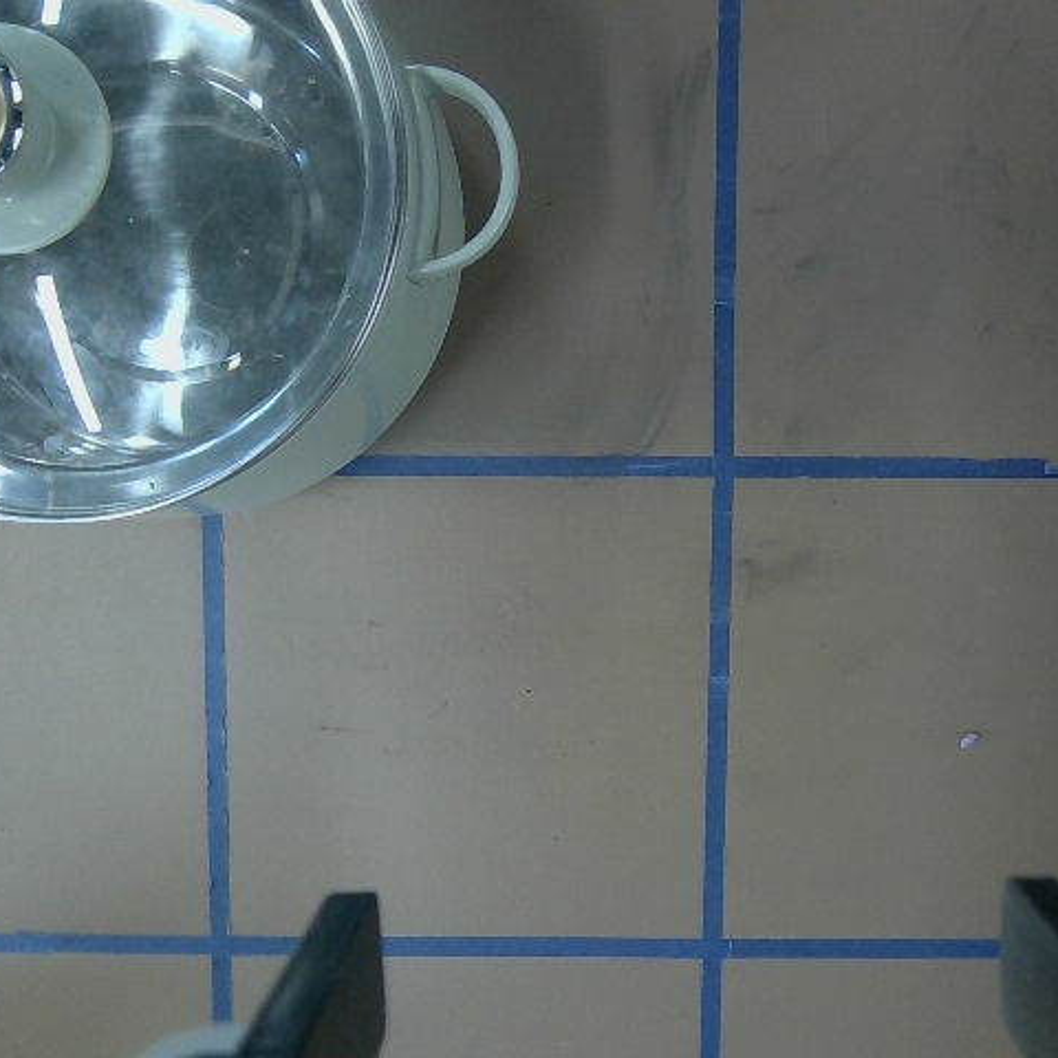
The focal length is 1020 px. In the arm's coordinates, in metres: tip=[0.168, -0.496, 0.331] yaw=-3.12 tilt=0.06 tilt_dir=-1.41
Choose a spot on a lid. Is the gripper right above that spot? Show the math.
Lid: pixel (150, 225)
Spot straight below the gripper: (642, 626)
Offset right in the picture: about -0.175 m
Offset up in the picture: about 0.162 m
Picture right, in the arm's axes = (cos(yaw), sin(yaw)) = (cos(-3.12), sin(-3.12)) = (-1.000, -0.022)
Picture up, in the arm's axes = (-sin(yaw), cos(yaw)) = (0.022, -1.000)
Move = offset right * picture right + offset up * picture up = -0.175 * (-1.000, -0.022) + 0.162 * (0.022, -1.000) = (0.179, -0.158) m
New position = tip + move = (0.168, -0.496) + (0.179, -0.158) = (0.347, -0.654) m
Distance to move = sqrt(0.179^2 + (-0.158)^2) = 0.239 m
Lined up (within 0.02 m)? 0.239 >= 0.02, so no
